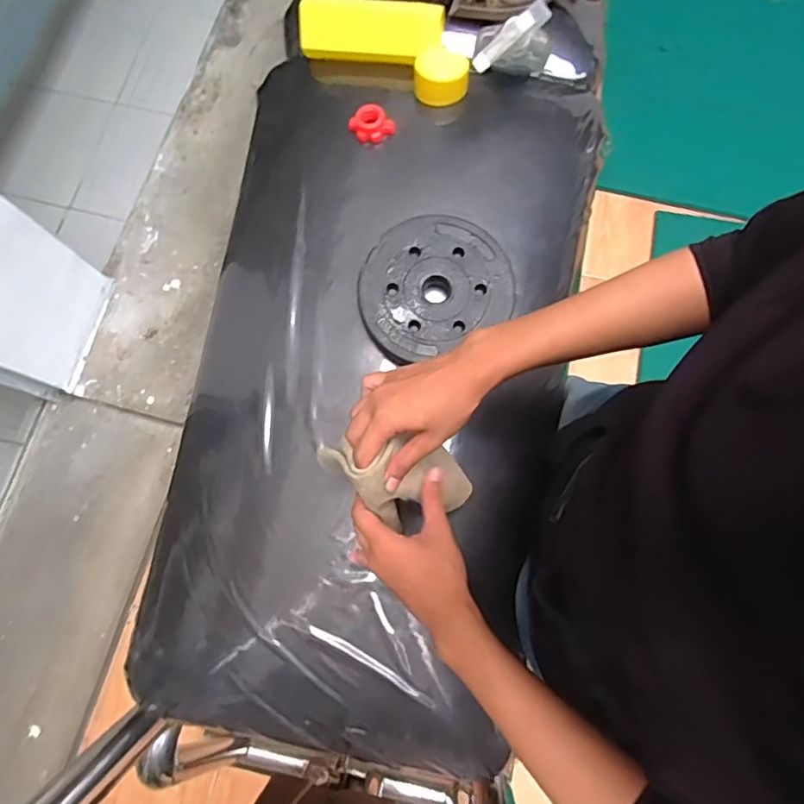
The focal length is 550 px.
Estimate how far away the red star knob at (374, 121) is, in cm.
67.3
